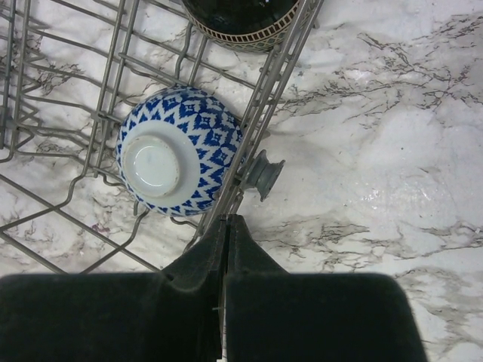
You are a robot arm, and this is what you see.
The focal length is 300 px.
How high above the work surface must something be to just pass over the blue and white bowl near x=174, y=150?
Its top is 0.071 m up.

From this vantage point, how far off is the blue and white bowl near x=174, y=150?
Around 0.210 m.

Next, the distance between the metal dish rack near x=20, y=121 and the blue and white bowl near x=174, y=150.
I'd say 0.242 m.

